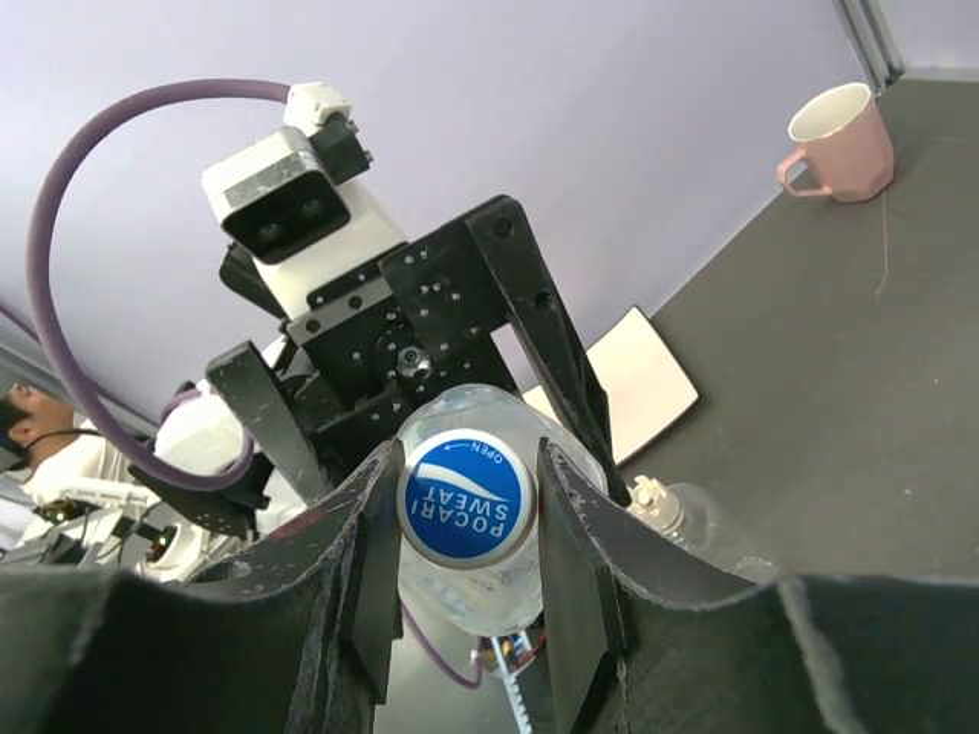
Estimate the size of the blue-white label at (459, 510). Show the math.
Actual size ~ 2.4 cm
Endpoints: (444, 556), (482, 443)
Apparent size = sqrt((482 - 444)**2 + (556 - 443)**2) = 119 px
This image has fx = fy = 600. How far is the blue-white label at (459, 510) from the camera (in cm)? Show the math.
Distance = focal length * actual size / apparent size = 600 * 2.4 / 119 = 12.1 cm
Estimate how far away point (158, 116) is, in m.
0.626
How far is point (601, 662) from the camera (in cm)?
7.0
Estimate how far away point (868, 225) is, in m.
0.662
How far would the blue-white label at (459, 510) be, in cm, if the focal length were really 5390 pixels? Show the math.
Distance = focal length * actual size / apparent size = 5390 * 2.4 / 119 = 108.7 cm
